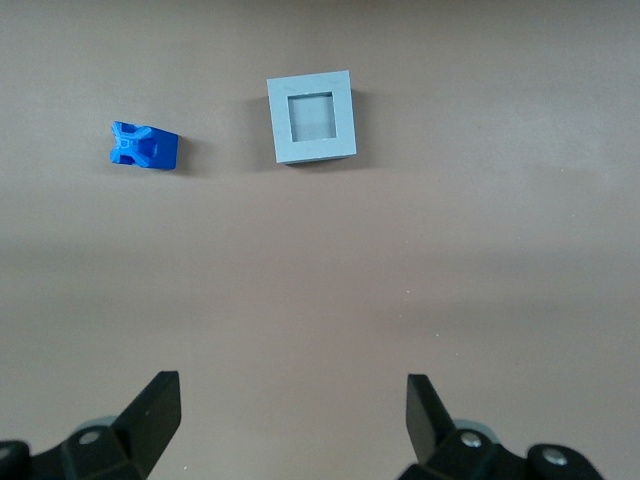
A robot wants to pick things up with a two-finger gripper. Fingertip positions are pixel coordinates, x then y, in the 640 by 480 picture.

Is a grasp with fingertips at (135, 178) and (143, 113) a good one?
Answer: Yes

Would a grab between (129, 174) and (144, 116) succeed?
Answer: Yes

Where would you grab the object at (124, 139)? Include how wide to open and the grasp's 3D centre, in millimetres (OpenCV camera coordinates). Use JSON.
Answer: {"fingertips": [[139, 184], [140, 107]], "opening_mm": 89, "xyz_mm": [-215, -110, 447]}

